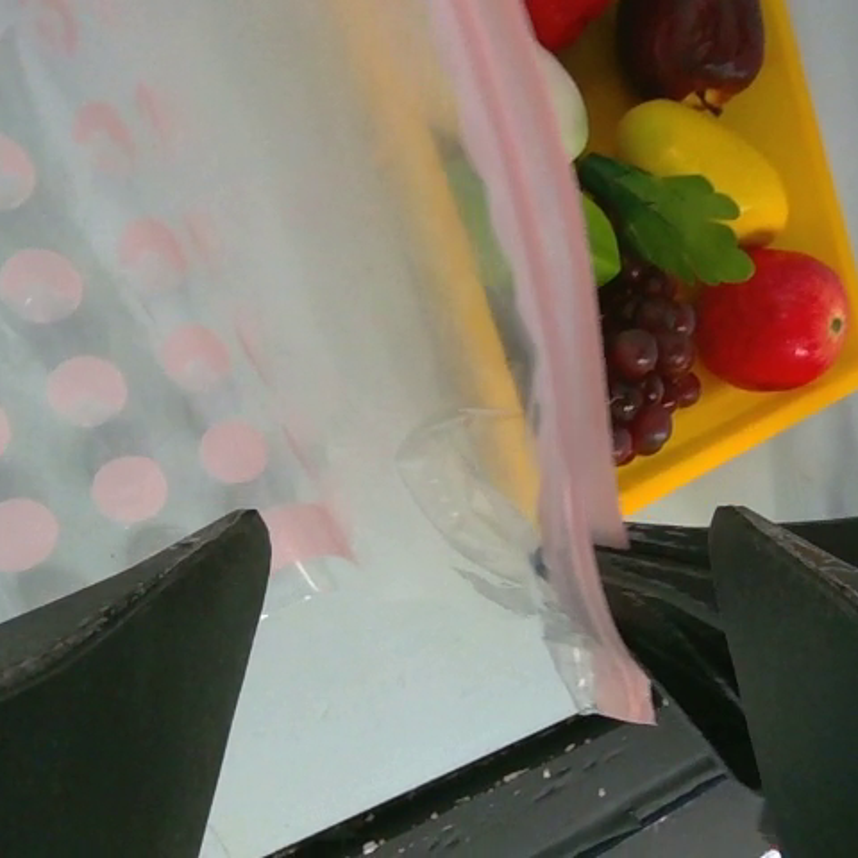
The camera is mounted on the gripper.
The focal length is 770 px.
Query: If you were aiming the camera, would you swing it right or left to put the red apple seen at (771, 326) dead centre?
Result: right
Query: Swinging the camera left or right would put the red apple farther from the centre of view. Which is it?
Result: left
